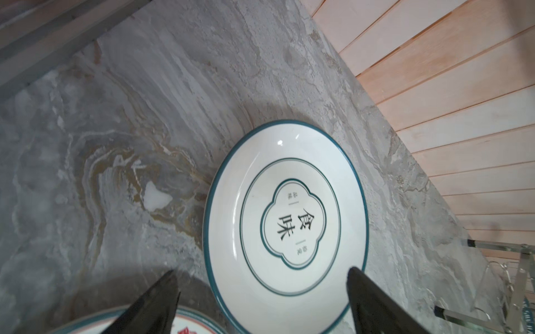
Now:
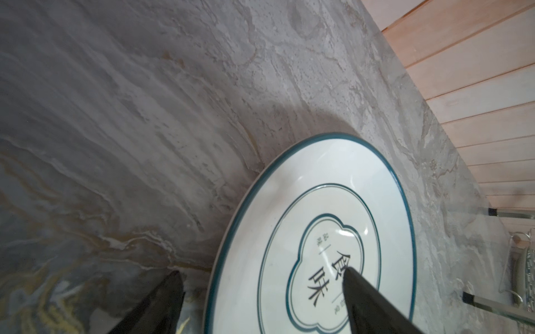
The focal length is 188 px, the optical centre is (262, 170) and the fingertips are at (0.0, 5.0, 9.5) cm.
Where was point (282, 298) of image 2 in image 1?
[257, 223]
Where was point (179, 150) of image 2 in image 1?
[207, 113]
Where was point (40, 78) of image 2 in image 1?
[150, 63]
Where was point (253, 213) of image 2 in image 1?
[242, 159]
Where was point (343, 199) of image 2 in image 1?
[312, 175]
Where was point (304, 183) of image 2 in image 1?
[282, 152]
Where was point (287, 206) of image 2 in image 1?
[268, 163]
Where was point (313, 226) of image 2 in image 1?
[286, 184]
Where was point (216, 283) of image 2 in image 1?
[212, 193]
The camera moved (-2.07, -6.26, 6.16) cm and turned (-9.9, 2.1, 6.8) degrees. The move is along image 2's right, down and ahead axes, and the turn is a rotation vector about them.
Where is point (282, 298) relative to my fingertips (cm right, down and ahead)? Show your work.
In image 1: (257, 223)
Lens distortion: small
Without the rotation = (257, 223) rotated by (9.9, -2.1, -6.8) degrees = (255, 190)
Disparity in y = 190 − 298 = -108 px
Pixels from centre = 190 − 170 = 20 px
Depth = (focal length × move down − pixels from centre × move ahead) / disparity = (188 × (-6.26) − 20 × 6.16) / (-108) = (-1176.88 − 123.2) / (-108) = -1300.08 / (-108) = 12.0 cm
Right of the camera ≈ 1.2 cm
Down from the camera ≈ 7.7 cm
Offset = (right, down, depth) − fingertips = (1.2, 7.7, 12.0) − (0.0, 5.0, 9.5) = (1.2, 2.7, 2.5) cm
Would the fingertips close on that exact spot? no
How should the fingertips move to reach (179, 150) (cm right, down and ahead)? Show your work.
In image 1: (207, 113)
Lens distortion: small
Without the rotation = (207, 113) rotated by (9.9, -2.1, -6.8) degrees = (186, 82)
Disparity in y = 82 − 150 = -68 px
Pixels from centre = 82 − 170 = -88 px
Depth = (focal length × move down − pixels from centre × move ahead) / disparity = (188 × (-6.26) − (-88) × 6.16) / (-68) = (-1176.88 − (-542.08)) / (-68) = -634.8 / (-68) = 9.3 cm
Right of the camera = (x − centre x) × depth / focal length = (179 − 262) × 9.3 / 188 = -4.1 cm
Down from the camera = (y − centre y) × depth / focal length = (150 − 170) × 9.3 / 188 = -1.0 cm
Offset = (right, down, depth) − fingertips = (-4.1, -1.0, 9.3) − (0.0, 5.0, 9.5) = (-4.1, -6.0, -0.2) cm
Would the fingertips close on that exact spot? no
